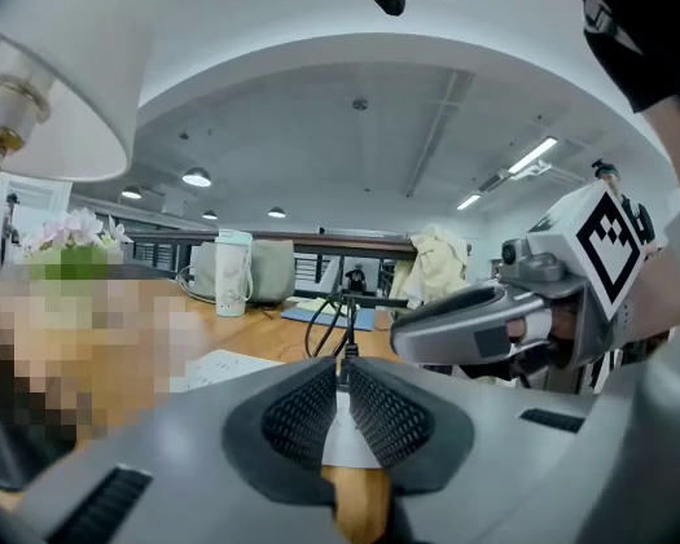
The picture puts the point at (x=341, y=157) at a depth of 13 feet.
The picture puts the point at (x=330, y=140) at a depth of 11 feet.
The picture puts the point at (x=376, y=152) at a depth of 12 feet.
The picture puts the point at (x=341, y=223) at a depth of 18 feet.
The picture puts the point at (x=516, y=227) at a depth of 13 feet.
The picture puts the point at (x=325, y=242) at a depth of 2 feet.
